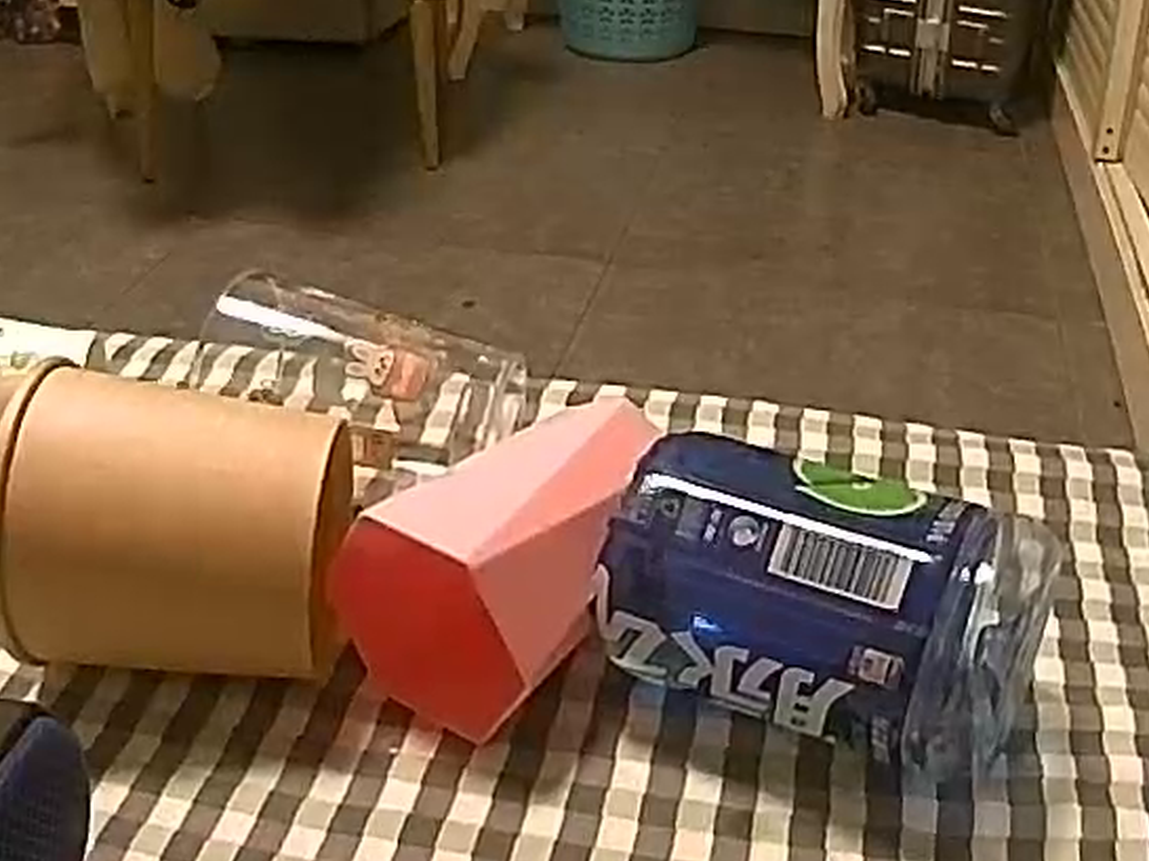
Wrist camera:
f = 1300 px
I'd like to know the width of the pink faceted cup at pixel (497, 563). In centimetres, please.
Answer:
5.7 centimetres.
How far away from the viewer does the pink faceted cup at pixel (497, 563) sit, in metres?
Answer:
0.313 metres.
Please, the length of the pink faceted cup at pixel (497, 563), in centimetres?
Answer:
10.9 centimetres.
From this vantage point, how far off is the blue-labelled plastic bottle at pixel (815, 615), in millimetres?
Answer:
306 millimetres.
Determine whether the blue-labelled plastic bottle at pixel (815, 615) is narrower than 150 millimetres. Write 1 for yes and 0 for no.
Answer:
1
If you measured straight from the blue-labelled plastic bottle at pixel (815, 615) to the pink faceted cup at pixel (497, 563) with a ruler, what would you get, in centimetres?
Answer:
7.8 centimetres.
